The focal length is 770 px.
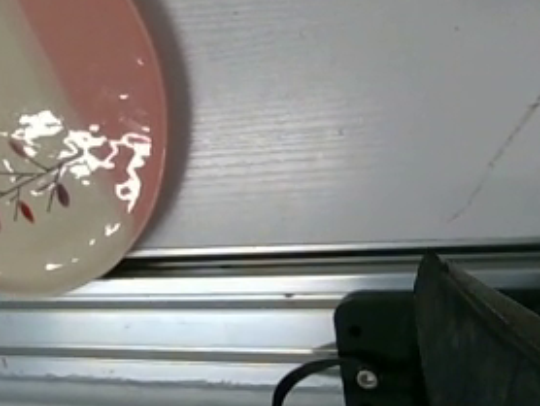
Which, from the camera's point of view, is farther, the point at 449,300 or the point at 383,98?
the point at 383,98

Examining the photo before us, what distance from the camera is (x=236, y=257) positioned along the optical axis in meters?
0.381

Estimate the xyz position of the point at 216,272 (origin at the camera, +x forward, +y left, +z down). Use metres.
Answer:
(0.386, 0.027, 0.035)

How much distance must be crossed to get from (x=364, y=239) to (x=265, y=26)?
107 mm

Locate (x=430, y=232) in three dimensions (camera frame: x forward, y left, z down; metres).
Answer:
(0.346, -0.071, 0.013)

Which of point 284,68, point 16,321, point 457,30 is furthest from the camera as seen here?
point 16,321

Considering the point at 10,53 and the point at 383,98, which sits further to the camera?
the point at 10,53

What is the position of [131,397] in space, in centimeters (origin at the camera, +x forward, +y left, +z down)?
(42.6, 7.8, 10.8)

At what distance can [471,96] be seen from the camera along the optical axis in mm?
322

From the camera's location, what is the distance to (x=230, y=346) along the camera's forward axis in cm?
39.6

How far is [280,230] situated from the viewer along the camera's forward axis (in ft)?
1.207

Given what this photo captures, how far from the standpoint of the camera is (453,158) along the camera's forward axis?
33.3 cm

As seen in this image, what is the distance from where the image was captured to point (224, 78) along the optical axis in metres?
0.353

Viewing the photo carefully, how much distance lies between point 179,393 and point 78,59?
18.5 centimetres

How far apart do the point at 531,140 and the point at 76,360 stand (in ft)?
0.884

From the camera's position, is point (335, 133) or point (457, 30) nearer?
point (457, 30)

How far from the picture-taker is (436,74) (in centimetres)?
32.4

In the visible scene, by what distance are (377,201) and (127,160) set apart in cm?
12.3

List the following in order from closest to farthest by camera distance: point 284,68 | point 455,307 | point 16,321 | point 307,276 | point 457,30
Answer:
point 455,307, point 457,30, point 284,68, point 307,276, point 16,321

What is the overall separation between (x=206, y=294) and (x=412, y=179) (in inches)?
4.79

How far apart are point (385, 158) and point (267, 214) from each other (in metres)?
0.064

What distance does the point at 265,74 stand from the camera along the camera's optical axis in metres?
0.346

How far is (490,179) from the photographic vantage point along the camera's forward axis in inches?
13.03
